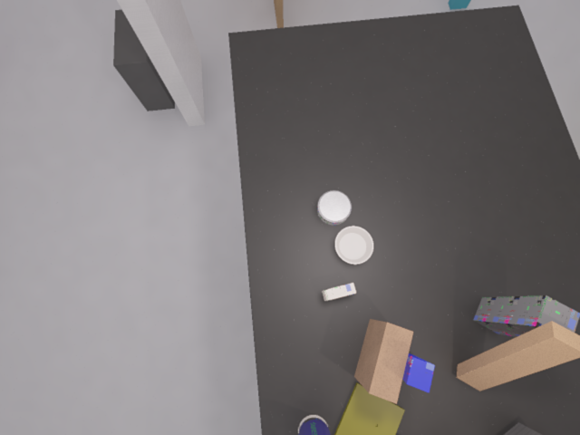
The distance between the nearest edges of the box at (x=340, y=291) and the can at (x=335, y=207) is 5.9 inches.
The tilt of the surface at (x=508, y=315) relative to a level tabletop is 90 deg.
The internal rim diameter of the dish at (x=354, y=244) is 3.5 inches.
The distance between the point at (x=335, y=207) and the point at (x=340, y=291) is 8.1 inches.
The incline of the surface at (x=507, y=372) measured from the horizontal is 61 deg.
